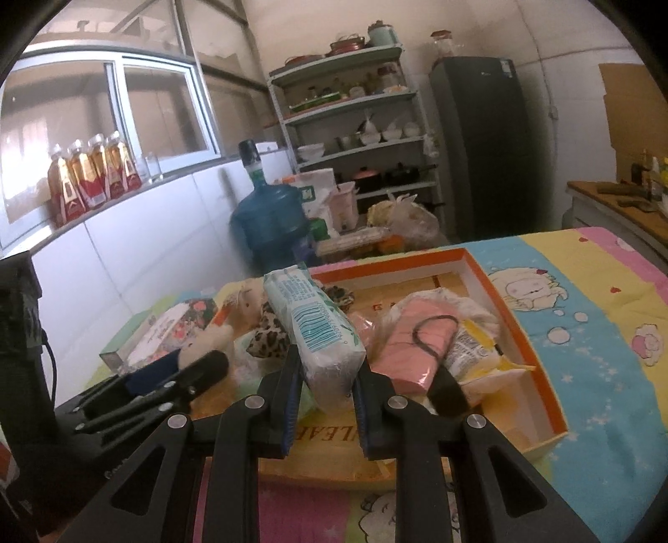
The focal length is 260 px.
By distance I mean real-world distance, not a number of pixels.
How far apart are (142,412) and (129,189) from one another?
632 mm

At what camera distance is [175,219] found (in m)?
0.635

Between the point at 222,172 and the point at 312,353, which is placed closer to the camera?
the point at 312,353

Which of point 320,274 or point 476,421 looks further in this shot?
point 320,274

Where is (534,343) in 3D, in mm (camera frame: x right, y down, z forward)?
(172, 47, 161)

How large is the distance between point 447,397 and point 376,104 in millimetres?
2020

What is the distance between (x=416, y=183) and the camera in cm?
165.3

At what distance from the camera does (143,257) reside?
0.513 m

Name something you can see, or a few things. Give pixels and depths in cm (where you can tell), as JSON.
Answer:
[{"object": "tissue pack", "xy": [313, 330], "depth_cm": 11.2}, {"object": "pink packet", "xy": [413, 351], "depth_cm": 14.2}, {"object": "yellow-edged wipes pouch", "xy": [476, 351], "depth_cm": 14.1}, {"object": "cartoon-print tablecloth", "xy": [585, 318]}, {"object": "tray", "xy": [513, 329], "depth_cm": 15.2}]

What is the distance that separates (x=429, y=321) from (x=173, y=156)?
1.014 metres

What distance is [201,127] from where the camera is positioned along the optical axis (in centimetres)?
90.7

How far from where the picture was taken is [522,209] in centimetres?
141.2

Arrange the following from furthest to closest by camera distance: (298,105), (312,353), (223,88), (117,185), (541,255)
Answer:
(298,105)
(223,88)
(117,185)
(541,255)
(312,353)

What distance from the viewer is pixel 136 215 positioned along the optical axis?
1.619 feet

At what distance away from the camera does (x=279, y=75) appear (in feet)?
4.408

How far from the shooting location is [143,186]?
51.3cm

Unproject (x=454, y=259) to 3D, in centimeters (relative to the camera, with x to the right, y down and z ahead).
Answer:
(14.2, -3.0, 26.7)

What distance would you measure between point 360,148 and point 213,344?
69.72 inches
